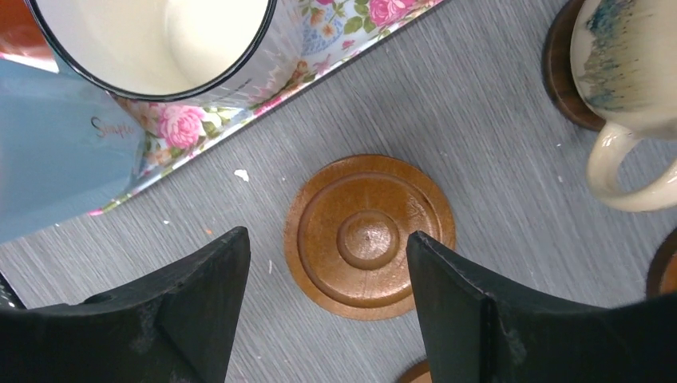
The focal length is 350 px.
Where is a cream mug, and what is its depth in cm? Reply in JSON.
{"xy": [623, 39], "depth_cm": 14.1}
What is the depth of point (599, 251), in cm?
22.5
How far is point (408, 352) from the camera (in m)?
0.244
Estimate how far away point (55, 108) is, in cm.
14.1
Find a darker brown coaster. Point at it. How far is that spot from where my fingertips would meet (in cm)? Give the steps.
Where the fingertips would meet: at (327, 237), depth ≈ 14.9 cm
Darker brown coaster: at (370, 199), depth ≈ 21.8 cm
Forward = object depth − fingertip depth = 21.8 − 14.9 = 6.9 cm
Right of the fingertips ≈ 2.5 cm
Down from the fingertips ≈ -1.5 cm
Total distance = √(forward² + right² + down²) = √(6.9² + 2.5² + (-1.5)²) = 7.5 cm
